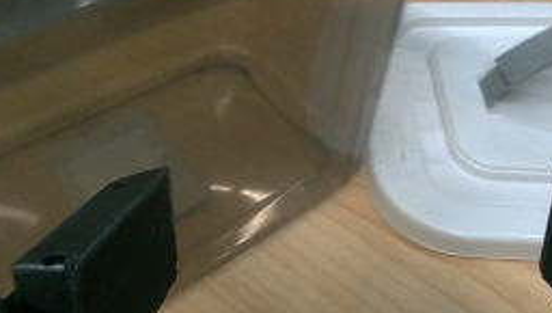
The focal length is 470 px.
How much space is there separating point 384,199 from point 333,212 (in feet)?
0.075

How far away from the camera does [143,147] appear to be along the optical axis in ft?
0.759

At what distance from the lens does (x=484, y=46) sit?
0.844 ft

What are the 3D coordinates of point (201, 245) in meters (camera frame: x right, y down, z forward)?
(-0.030, 0.036, 0.193)

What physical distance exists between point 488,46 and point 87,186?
0.221 meters

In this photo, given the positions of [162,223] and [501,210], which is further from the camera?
[501,210]

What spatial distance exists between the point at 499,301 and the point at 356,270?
0.178 ft

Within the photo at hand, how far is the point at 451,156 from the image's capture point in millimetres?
207

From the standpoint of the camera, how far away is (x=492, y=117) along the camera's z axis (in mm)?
219

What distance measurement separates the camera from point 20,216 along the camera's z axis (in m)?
0.208

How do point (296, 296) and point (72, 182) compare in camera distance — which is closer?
point (296, 296)

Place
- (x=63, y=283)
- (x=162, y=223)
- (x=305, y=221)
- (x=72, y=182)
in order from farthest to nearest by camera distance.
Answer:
(x=72, y=182), (x=305, y=221), (x=162, y=223), (x=63, y=283)

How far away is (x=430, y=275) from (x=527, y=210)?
49 mm

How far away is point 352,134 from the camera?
218 millimetres

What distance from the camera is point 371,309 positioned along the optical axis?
0.170m

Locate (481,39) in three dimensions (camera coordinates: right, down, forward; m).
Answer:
(0.118, -0.066, 0.261)

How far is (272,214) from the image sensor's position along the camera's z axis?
7.90 inches

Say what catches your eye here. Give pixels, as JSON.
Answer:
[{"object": "container wall", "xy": [123, 132]}]
